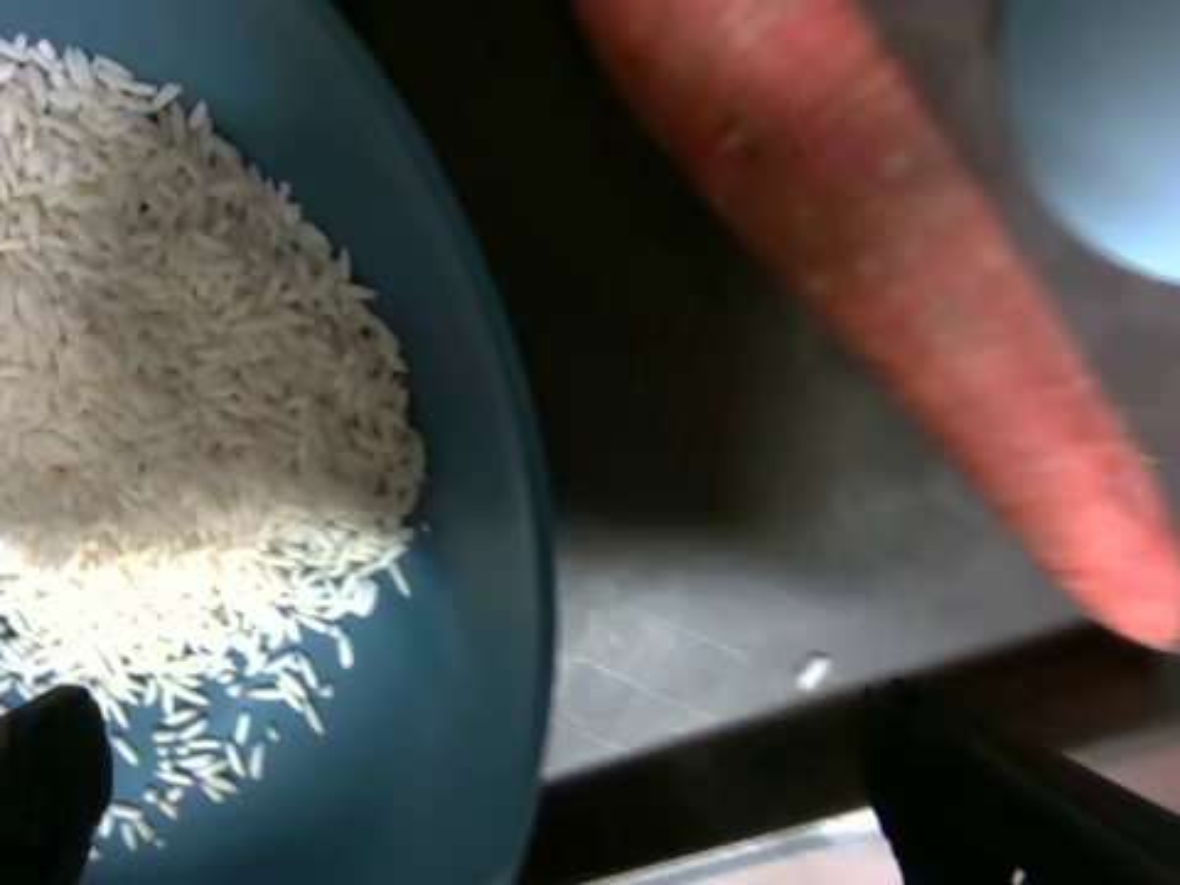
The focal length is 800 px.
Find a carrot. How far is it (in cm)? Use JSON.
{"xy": [763, 84], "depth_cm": 9.5}
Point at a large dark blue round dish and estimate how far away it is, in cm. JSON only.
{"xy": [392, 800], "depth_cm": 13.0}
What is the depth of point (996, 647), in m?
0.132
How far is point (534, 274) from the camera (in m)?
0.127
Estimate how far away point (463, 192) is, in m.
0.126
